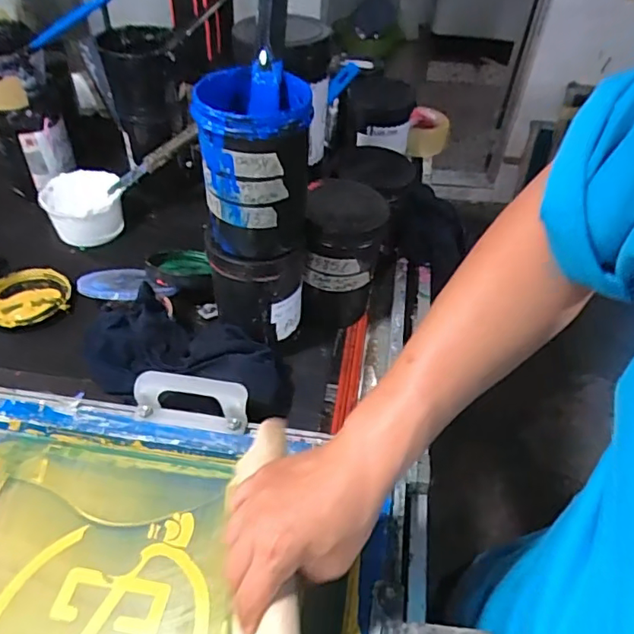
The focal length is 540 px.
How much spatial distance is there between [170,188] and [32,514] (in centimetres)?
58.3

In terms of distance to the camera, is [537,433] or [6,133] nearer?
[6,133]

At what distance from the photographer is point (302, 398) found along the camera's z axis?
0.651 m

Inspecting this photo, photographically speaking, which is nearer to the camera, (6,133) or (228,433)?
(228,433)

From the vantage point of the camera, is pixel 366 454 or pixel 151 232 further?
pixel 151 232

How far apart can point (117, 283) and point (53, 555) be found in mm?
341

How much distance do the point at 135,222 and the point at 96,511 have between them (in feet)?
1.620

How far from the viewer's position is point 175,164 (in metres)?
0.912

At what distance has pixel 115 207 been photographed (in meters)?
0.821

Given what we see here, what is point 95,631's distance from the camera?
454 mm

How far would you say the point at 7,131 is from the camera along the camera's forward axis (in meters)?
0.815

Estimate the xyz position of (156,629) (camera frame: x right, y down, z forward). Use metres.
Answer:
(-0.134, 0.261, 0.455)

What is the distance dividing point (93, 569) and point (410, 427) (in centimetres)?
33.0

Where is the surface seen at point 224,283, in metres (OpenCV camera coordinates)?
(-0.102, -0.037, 0.603)

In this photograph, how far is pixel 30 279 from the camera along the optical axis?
0.755m

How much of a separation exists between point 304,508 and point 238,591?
0.241ft

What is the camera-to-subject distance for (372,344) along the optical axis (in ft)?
2.350

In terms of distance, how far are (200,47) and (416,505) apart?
2.598ft

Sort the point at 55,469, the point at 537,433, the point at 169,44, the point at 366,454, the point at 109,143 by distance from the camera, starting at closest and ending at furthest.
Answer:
the point at 366,454, the point at 55,469, the point at 169,44, the point at 109,143, the point at 537,433

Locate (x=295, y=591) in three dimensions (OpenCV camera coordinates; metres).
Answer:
(-0.015, 0.186, 0.368)

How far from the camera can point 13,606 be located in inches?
18.32

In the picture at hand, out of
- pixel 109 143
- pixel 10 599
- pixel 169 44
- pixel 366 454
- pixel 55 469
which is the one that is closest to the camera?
pixel 366 454

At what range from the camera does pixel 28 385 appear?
2.105 ft
